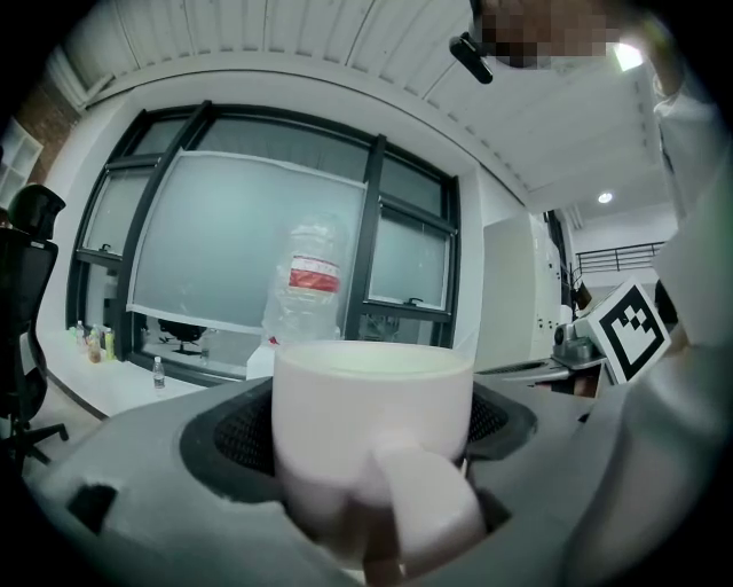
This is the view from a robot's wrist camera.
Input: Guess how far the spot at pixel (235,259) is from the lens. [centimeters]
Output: 92.6 cm
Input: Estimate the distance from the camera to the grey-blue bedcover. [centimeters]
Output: There isn't a grey-blue bedcover in this view.
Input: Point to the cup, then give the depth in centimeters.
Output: (370,441), 5.5 cm
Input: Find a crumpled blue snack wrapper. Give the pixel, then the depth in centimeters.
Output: I don't see a crumpled blue snack wrapper.
